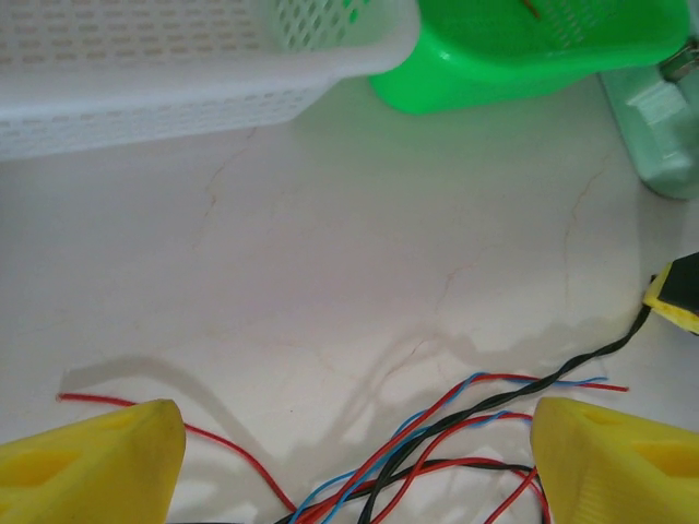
Question: Less than 30 inches from the camera: is that where pixel (517, 385) is? True or false?
Answer: true

Question: Let me check the distance from pixel (210, 416) to pixel (596, 465). No need to be exact. Don't use digits.
Answer: eight inches

Question: Roughly how far is pixel (376, 304) from pixel (517, 385) in the actual scene? No need to be exact. Don't use digits.
Answer: four inches

Question: Could you work out the distance between pixel (63, 261) and pixel (473, 85)? No need to be exact. Don't use digits.
Answer: ten inches

Question: Tell me which of pixel (329, 497) and pixel (596, 465) sits nearer to the lens.
Answer: pixel (596, 465)

Question: Depth reading at pixel (63, 261)? No need to be exact. Don't use digits.
Answer: nine inches

Question: whats closer to the camera pixel (376, 304) or pixel (210, 416)
Answer: pixel (210, 416)

Question: Camera distance of pixel (473, 85)? No need to be exact. Don't use digits.
Answer: eleven inches

